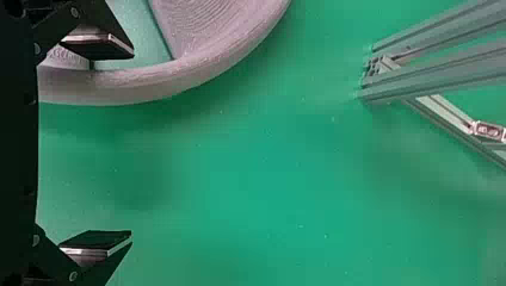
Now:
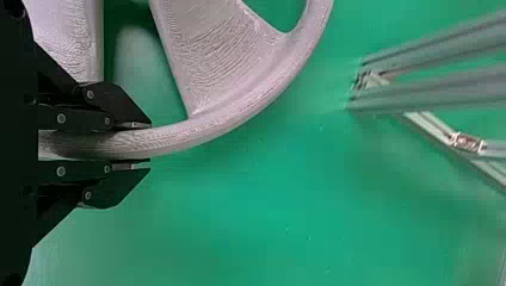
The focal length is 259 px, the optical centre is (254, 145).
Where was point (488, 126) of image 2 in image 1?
out of view
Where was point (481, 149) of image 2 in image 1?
[504, 137]
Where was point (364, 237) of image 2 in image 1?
[383, 236]
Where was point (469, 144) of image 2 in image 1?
[491, 133]
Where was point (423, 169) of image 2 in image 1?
[441, 162]
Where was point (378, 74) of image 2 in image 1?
[391, 59]
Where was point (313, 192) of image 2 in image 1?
[327, 187]
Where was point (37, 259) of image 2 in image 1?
hidden
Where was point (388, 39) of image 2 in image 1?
[399, 25]
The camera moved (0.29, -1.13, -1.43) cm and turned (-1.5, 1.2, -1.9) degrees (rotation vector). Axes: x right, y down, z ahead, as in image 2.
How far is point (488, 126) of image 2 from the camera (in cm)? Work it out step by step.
Same point in image 1: out of view, so can't triangulate
Depth ≈ 37.4 cm
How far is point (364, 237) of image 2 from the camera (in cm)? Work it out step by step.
Same point in image 1: (383, 236)
Lens distortion: small
Without the rotation = (383, 236) rotated by (1.5, -1.2, 1.9) degrees = (372, 232)
Disparity in x = 372 − 364 = 8 px, too small to triangulate
Depth ≈ 28.6 cm
